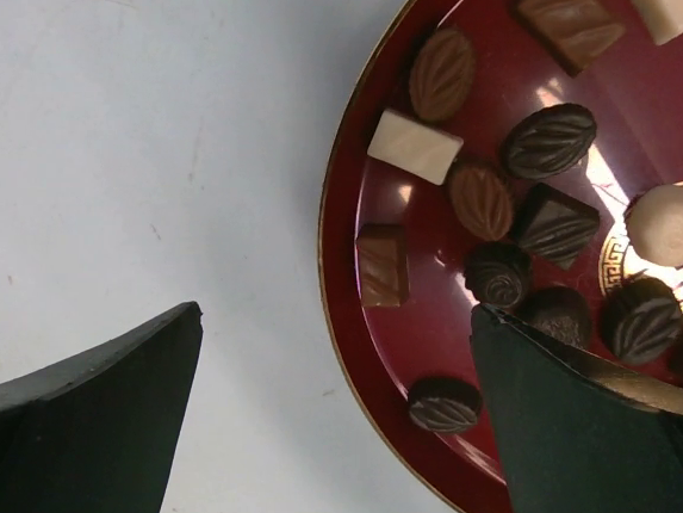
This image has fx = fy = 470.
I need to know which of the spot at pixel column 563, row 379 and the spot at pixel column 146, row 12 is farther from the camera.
The spot at pixel column 146, row 12 is further.
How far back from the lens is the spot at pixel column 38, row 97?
Close to 24.2 centimetres.
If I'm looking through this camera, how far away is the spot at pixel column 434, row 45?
Roughly 17.0 centimetres from the viewpoint.
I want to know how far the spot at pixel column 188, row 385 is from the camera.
It's roughly 13.6 centimetres from the lens.
